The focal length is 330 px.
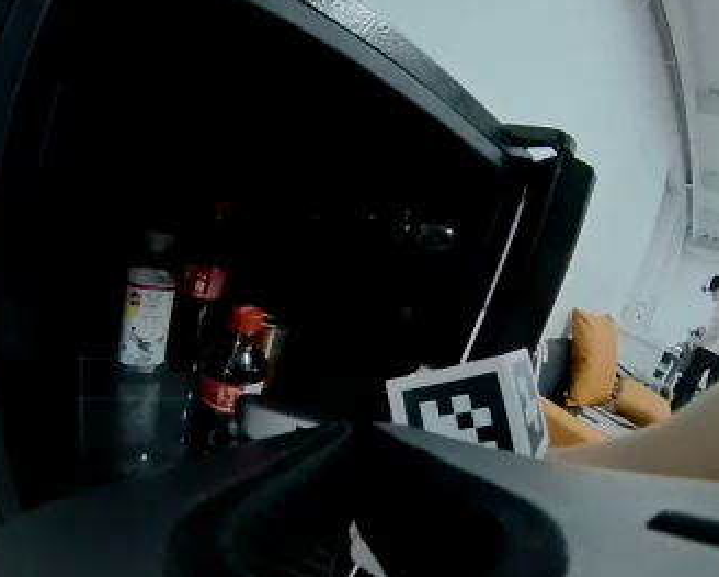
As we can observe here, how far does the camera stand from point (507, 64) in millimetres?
748

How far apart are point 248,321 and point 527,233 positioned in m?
0.256

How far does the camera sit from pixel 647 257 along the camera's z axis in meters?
2.519

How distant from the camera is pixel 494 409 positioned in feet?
0.511

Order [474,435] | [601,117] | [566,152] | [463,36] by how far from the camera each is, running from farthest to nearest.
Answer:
[601,117]
[463,36]
[566,152]
[474,435]

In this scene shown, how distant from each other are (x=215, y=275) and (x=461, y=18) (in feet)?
2.543

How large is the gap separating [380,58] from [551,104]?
1.103m

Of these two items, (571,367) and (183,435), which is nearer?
(183,435)

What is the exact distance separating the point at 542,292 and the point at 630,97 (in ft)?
6.418

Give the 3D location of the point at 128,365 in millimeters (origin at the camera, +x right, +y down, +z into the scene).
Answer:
(-287, 99, 359)

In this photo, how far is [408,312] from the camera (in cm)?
32.8

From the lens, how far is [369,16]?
0.139m

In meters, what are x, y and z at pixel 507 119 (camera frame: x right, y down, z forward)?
(0.420, -0.473, 0.822)

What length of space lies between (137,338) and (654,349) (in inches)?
131.84

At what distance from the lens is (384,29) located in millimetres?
147

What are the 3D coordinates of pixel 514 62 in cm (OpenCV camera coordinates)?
(43.5, -62.6, 75.9)

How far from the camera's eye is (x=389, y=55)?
0.155m

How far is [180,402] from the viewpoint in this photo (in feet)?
1.412

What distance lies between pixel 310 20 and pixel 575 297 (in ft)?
6.072

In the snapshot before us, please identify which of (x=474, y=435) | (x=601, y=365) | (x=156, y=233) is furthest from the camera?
(x=601, y=365)

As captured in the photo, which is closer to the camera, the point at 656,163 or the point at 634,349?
the point at 656,163

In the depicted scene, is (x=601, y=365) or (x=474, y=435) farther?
(x=601, y=365)

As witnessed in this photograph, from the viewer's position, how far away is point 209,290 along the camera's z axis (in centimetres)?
38.9
